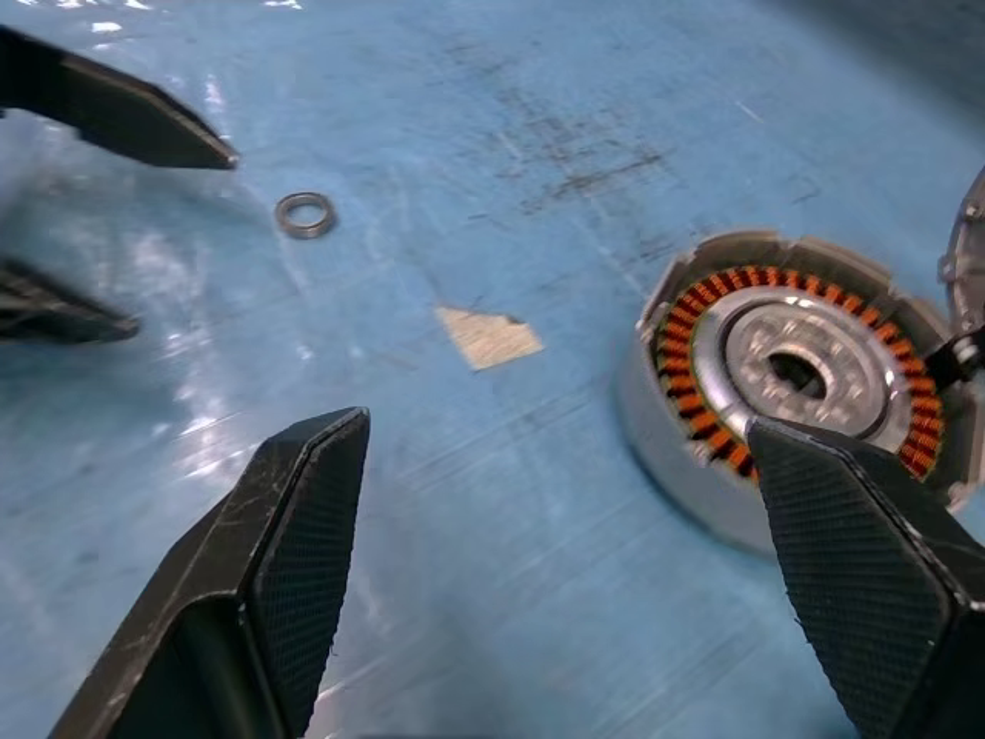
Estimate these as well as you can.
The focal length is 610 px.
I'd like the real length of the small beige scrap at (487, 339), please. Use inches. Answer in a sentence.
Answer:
Based on the photo, the length of the small beige scrap at (487, 339) is estimated at 1.2 inches.
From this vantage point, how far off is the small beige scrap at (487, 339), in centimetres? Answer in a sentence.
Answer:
The distance from the camera to the small beige scrap at (487, 339) is 19.7 centimetres.
